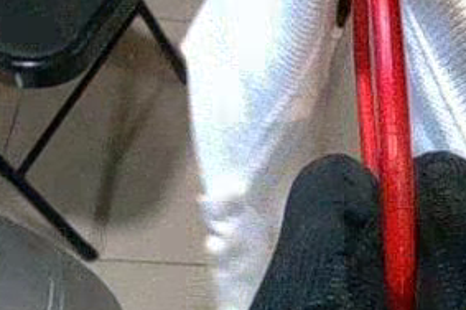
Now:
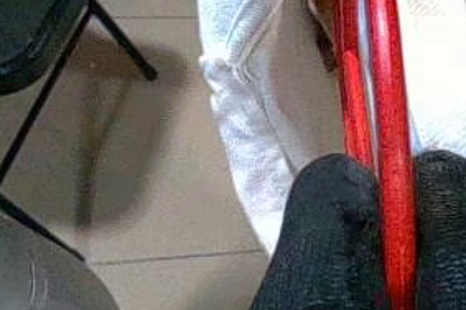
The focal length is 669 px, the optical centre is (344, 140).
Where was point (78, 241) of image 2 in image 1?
[94, 236]
